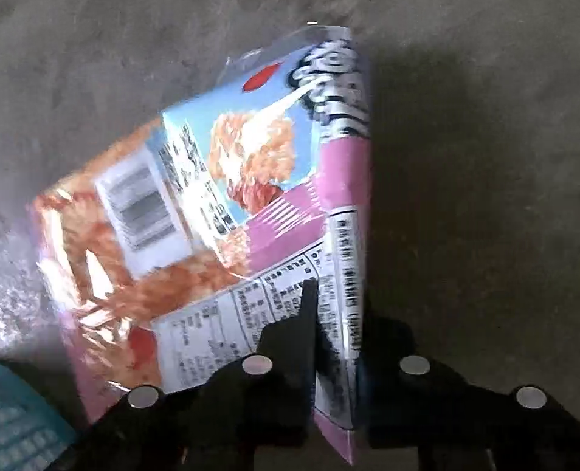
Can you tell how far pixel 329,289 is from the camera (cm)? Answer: 10.0 centimetres.
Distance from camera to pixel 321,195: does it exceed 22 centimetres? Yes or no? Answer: No.
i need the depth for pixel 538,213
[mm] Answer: 146 millimetres.
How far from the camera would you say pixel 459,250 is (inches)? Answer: 5.8 inches.
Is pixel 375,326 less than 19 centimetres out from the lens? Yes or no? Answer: Yes.
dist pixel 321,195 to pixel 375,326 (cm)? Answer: 3.9 centimetres.
